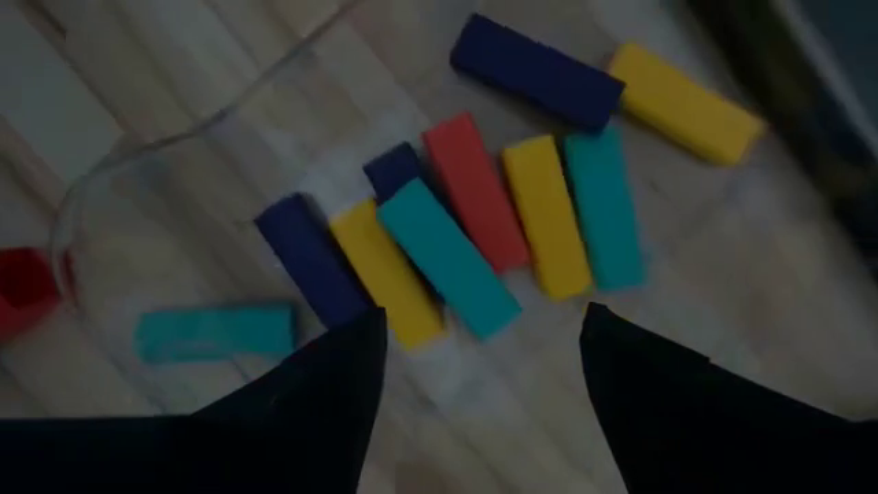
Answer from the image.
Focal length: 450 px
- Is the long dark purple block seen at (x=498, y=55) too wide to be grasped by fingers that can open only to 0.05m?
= No
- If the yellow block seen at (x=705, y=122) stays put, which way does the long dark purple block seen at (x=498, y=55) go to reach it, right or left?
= right
